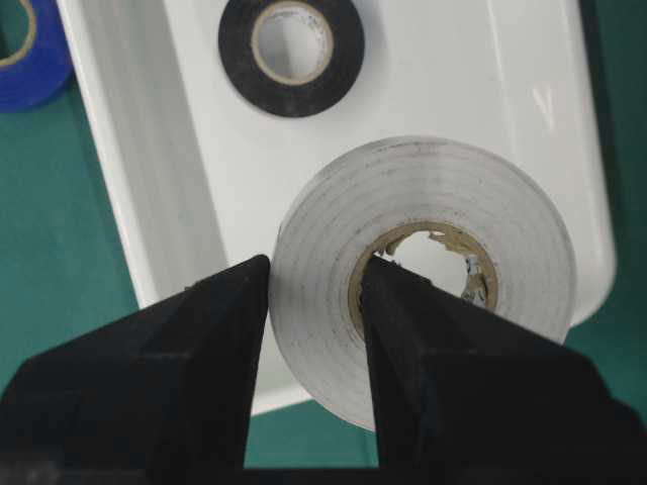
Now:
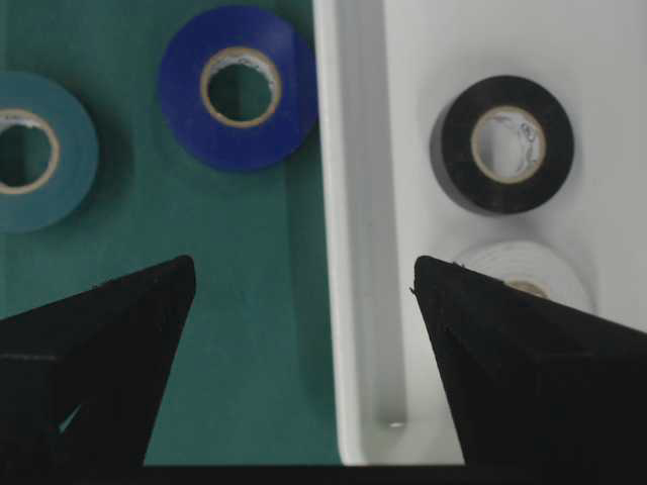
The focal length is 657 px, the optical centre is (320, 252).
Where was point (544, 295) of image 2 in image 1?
[353, 193]
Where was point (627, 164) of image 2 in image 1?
[434, 40]
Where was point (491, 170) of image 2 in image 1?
[283, 71]
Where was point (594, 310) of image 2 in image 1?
[417, 196]
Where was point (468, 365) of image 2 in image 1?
on the gripper
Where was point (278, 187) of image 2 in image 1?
[65, 121]
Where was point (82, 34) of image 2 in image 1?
out of view
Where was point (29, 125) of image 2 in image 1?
out of view
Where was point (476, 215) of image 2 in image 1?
[281, 119]
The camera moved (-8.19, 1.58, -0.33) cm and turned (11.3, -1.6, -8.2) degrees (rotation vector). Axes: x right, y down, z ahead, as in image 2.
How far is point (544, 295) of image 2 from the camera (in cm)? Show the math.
Match in image 1: (353, 193)
Lens distortion: small
Without the rotation = (353, 193) rotated by (-11.3, 1.6, 8.2) degrees = (370, 329)
Parallax in x = 370 − 544 = -174 px
Pixels from centre = 370 − 320 = 50 px
Depth = (focal length × move right − pixels from centre × move ahead) ÷ parallax = (657 × (-8.19) − 50 × (-0.33)) ÷ (-174) = (-5380.83 − (-16.5)) ÷ (-174) = -5364.33 ÷ (-174) = 30.8 cm
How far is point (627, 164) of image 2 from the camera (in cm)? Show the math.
Match in image 1: (434, 40)
Lens distortion: small
Without the rotation = (434, 40) rotated by (-11.3, 1.6, 8.2) degrees = (467, 194)
Parallax in x = 467 − 627 = -160 px
Pixels from centre = 467 − 320 = 147 px
Depth = (focal length × move right − pixels from centre × move ahead) ÷ parallax = (657 × (-8.19) − 147 × (-0.33)) ÷ (-160) = (-5380.83 − (-48.51)) ÷ (-160) = -5332.32 ÷ (-160) = 33.3 cm
